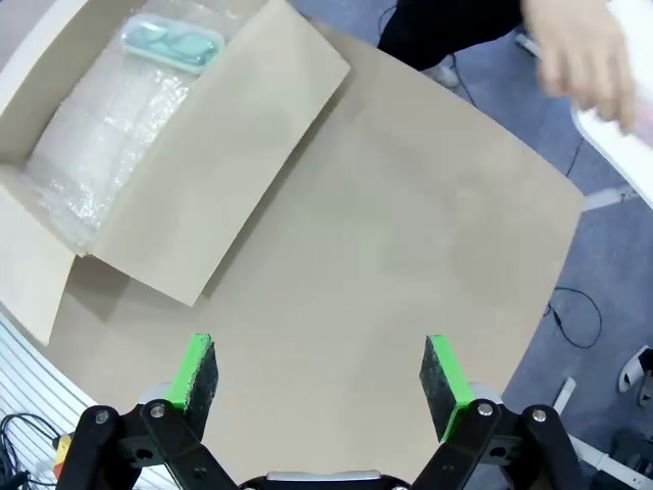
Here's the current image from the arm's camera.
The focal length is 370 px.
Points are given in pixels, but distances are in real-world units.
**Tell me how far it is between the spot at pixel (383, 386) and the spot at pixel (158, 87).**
18.6 in

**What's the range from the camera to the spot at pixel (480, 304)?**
17.0 in

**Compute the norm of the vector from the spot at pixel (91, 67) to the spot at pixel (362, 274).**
19.2 in

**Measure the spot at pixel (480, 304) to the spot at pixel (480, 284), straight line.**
1.0 in

